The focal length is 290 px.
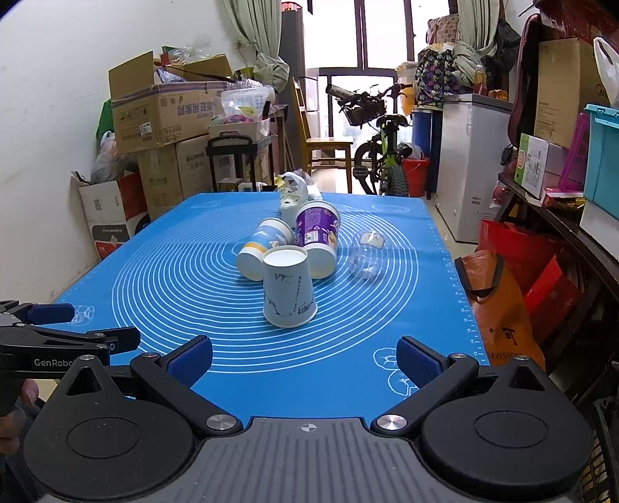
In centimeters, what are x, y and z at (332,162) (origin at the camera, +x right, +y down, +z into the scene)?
(22.8, -111.4, 280.9)

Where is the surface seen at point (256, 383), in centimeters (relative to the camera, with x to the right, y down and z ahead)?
(-5.3, 11.0, 26.7)

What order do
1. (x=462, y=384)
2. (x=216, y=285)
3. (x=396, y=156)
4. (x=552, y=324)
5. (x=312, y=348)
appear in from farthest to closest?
(x=396, y=156) → (x=552, y=324) → (x=216, y=285) → (x=312, y=348) → (x=462, y=384)

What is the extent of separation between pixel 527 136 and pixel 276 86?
1527mm

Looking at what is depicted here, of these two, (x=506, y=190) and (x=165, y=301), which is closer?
(x=165, y=301)

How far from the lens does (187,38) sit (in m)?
1.298

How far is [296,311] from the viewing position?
0.326 m

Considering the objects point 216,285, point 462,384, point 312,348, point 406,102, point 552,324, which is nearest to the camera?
point 462,384

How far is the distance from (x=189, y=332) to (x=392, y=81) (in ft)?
10.443

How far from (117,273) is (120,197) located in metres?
0.756

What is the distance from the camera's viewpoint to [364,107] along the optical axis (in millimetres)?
1408

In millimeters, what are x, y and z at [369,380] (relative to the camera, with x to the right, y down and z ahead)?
(58, 106, 264)

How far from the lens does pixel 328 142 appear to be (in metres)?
1.928

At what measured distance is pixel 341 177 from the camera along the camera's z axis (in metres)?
2.469

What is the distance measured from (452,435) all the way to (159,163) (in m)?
1.172

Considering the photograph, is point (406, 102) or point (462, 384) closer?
point (462, 384)

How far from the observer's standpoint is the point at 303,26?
1812mm

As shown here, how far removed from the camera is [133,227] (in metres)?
1.085

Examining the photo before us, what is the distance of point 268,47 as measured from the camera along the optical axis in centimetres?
149.9

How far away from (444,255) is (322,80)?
2.932 metres

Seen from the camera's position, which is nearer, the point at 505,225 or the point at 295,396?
the point at 295,396

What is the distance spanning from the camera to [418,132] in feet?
6.617

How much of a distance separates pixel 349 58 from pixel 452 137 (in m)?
1.796
